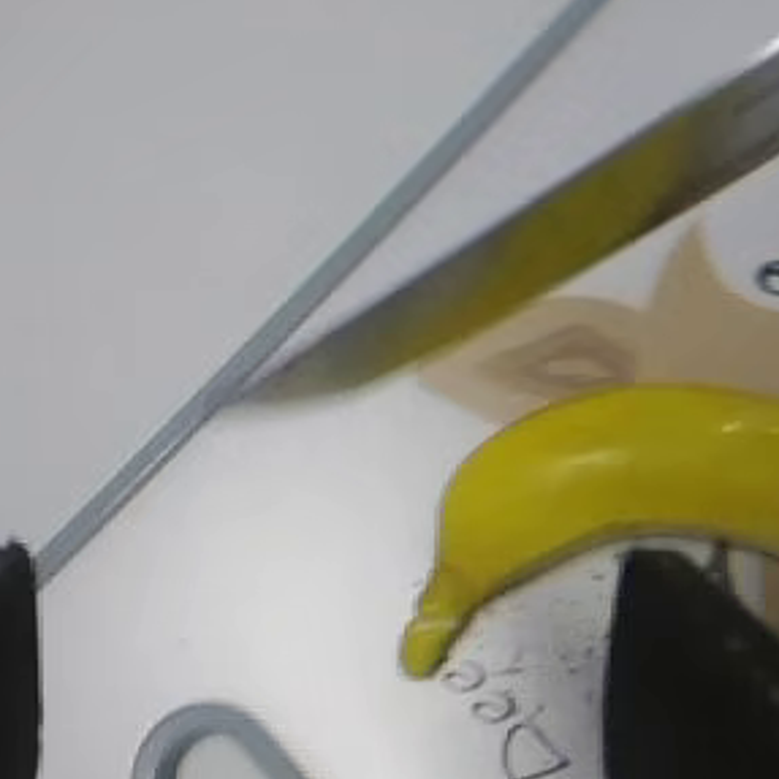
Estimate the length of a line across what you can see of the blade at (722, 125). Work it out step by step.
True size ≈ 2.4 cm
Edges: (702, 96), (752, 170)
Size in the image = √((752 - 702)² + (170 - 96)²) = 89 px
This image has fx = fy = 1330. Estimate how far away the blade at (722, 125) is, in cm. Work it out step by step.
Depth = focal length × true size / size in the image = 1330 × 2.4 / 89 = 35.9 cm
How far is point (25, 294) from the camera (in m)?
0.399
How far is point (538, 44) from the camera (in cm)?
37.1
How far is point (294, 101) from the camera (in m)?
0.390
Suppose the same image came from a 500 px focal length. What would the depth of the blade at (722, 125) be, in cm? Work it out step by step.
Depth = focal length × true size / size in the image = 500 × 2.4 / 89 = 13.5 cm
